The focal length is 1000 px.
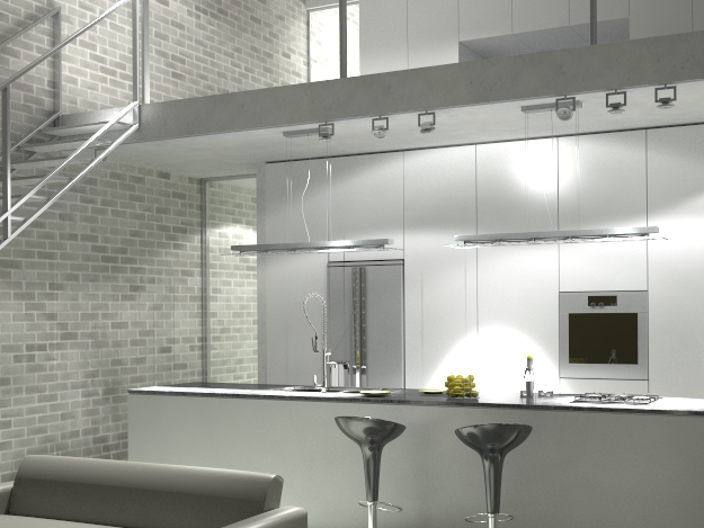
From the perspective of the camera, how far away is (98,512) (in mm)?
5599

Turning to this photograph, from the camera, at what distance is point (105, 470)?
5704mm

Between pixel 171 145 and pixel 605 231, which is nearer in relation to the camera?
pixel 605 231

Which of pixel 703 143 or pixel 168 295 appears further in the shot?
pixel 168 295

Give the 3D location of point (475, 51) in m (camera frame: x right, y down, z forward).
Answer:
(1.39, -2.38, 11.35)

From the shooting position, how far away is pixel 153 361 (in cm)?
978

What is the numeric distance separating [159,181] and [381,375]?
3060mm

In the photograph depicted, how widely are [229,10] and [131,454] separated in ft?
18.2

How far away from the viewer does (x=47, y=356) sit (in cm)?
850

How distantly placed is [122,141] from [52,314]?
168 cm

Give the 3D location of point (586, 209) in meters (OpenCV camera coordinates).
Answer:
(1.88, -0.43, 8.09)

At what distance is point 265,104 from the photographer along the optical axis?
7734 millimetres

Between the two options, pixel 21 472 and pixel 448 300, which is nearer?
pixel 21 472

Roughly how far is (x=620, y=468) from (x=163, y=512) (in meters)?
2.72

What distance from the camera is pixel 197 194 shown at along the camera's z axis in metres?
10.5

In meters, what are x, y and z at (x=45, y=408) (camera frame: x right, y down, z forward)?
(-2.62, 1.23, 8.45)

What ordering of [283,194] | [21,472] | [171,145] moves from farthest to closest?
[283,194], [171,145], [21,472]

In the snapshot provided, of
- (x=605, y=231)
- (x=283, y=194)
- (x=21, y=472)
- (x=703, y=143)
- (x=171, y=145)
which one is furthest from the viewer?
(x=283, y=194)

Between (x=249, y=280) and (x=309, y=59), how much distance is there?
3750mm

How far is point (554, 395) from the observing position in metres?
6.92

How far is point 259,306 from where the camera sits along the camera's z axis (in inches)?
372

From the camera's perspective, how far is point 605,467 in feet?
19.9

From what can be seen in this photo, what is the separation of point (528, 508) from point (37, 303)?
14.8ft
